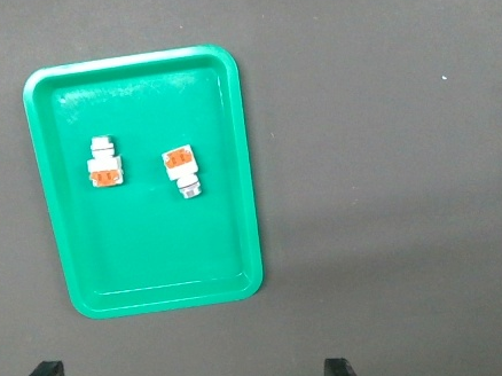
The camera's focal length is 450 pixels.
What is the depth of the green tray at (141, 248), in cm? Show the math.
Actual size ≈ 33.2 cm
Edges: (126, 56), (163, 310)
Size in pixels = √((163 − 126)² + (310 − 56)²) = 257 px
Depth = focal length × actual size ÷ size in pixels = 450 × 33.2 ÷ 257 = 58.1 cm
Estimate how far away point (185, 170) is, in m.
0.56
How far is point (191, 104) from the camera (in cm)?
57.3
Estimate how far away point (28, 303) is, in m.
0.63
